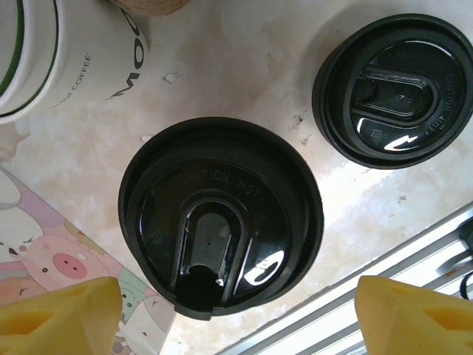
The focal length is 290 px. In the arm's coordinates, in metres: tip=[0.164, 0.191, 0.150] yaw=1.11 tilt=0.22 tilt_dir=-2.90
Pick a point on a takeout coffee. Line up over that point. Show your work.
Takeout coffee: pixel (220, 255)
Where the gripper would land: (245, 258)
Gap right in the image ≈ -0.009 m
Gap up in the image ≈ 0.001 m
Image right, in the arm's axes = (cos(yaw), sin(yaw)) = (cos(1.11), sin(1.11)) = (0.445, 0.896)
Image up, in the arm's axes = (-sin(yaw), cos(yaw)) = (-0.896, 0.445)
Move = gap right × image right + gap up × image up = -0.009 × (0.445, 0.896) + 0.001 × (-0.896, 0.445) = (-0.005, -0.008) m
Target = tip + move = (0.164, 0.191) + (-0.005, -0.008) = (0.159, 0.183) m
Distance to move = √((-0.005)² + (-0.008)²) = 0.009 m
Lined up before moving (within 0.02 m)? 0.009 < 0.02, so yes
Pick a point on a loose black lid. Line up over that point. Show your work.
Loose black lid: pixel (392, 92)
Where the gripper would land: (245, 258)
Gap right in the image ≈ 0.074 m
Gap up in the image ≈ 0.062 m
Image right, in the arm's axes = (cos(yaw), sin(yaw)) = (cos(1.11), sin(1.11)) = (0.445, 0.896)
Image up, in the arm's axes = (-sin(yaw), cos(yaw)) = (-0.896, 0.445)
Move = gap right × image right + gap up × image up = 0.074 × (0.445, 0.896) + 0.062 × (-0.896, 0.445) = (-0.023, 0.094) m
Target = tip + move = (0.164, 0.191) + (-0.023, 0.094) = (0.141, 0.285) m
Distance to move = √((-0.023)² + 0.094²) = 0.097 m
Lined up before moving (within 0.02 m)? 0.097 ≥ 0.02, so no
